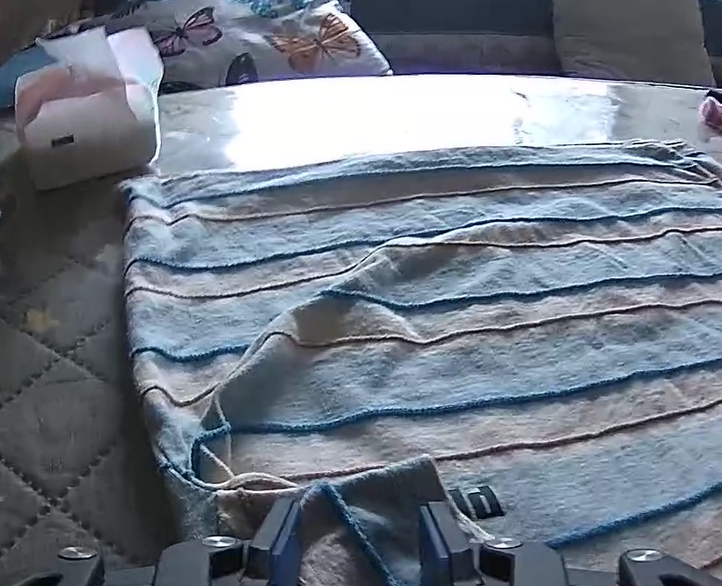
(1) Distance of the striped garment at x=487, y=322 from the lens? Answer in a sentence.
Solution: The depth of the striped garment at x=487, y=322 is 272 millimeters.
(2) Where in the image do you see the tissue box, and how far from the camera (in mm)?
Solution: x=87, y=123, 373 millimeters
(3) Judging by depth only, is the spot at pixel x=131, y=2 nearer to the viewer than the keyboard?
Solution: There isn't a keyboard in this view.
